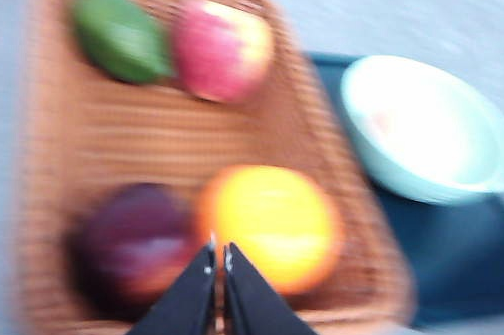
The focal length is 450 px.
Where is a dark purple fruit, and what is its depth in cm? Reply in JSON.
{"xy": [136, 245], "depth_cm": 21.8}
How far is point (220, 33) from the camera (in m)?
0.325
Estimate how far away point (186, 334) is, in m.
0.082
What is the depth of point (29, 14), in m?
0.404
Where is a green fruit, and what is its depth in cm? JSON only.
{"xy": [120, 34], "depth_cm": 32.8}
